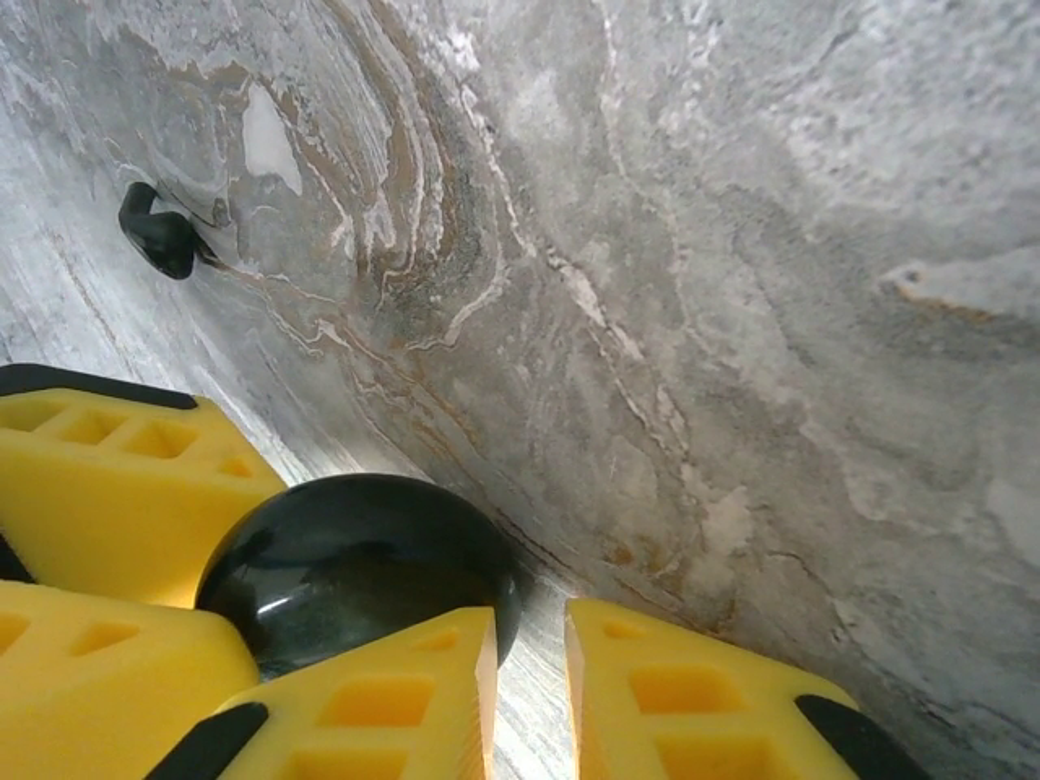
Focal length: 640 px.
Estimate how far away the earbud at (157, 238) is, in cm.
14.6
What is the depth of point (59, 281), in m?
0.297
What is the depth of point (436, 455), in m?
0.113
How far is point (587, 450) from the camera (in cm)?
8.6
